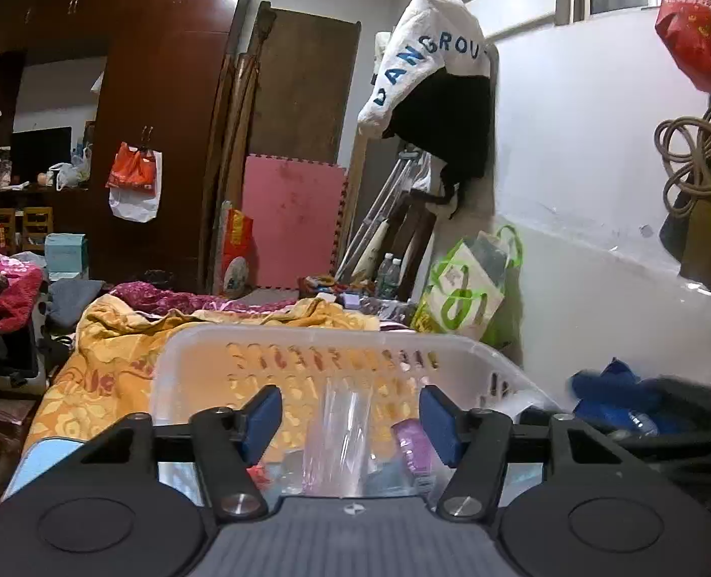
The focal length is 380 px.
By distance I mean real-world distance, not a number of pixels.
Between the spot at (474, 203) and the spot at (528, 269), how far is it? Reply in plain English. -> From the spot at (528, 269) to the spot at (474, 203) it is 15.4 inches.
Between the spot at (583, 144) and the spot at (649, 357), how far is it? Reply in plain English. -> From the spot at (649, 357) to the spot at (583, 144) it is 21.9 inches.
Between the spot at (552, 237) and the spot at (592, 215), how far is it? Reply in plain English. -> From the spot at (592, 215) to the spot at (552, 237) it is 5.8 inches.
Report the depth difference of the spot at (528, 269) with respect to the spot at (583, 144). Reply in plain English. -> From the viewpoint, the spot at (528, 269) is farther than the spot at (583, 144) by approximately 7.8 inches.
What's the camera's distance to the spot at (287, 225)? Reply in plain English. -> Measured from the camera, the spot at (287, 225) is 102.6 inches away.
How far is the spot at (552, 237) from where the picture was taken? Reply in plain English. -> The range from the camera to the spot at (552, 237) is 35.8 inches.
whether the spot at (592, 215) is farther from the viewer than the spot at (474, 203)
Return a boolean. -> false
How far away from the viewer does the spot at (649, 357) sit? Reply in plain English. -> The spot at (649, 357) appears at a camera distance of 23.1 inches.
